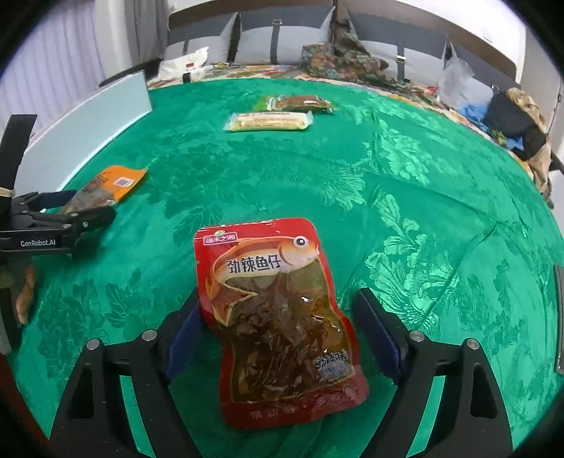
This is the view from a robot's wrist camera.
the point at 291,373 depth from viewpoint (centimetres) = 7.9
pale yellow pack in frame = Yep
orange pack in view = Yep
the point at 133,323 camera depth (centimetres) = 10.6
